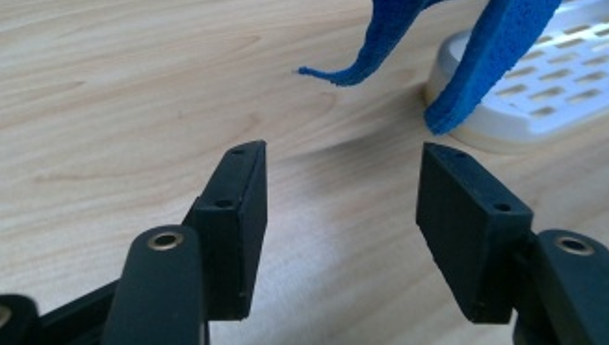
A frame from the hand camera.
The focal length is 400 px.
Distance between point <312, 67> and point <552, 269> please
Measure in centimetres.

Approx. 17.9 centimetres

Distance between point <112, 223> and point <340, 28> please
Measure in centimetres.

Approx. 17.0 centimetres

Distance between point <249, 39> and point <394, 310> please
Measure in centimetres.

Approx. 16.9 centimetres

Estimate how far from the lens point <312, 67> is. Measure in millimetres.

Approx. 221 millimetres

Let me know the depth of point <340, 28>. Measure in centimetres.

Approx. 24.5 centimetres

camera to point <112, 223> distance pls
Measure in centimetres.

Approx. 16.0 centimetres

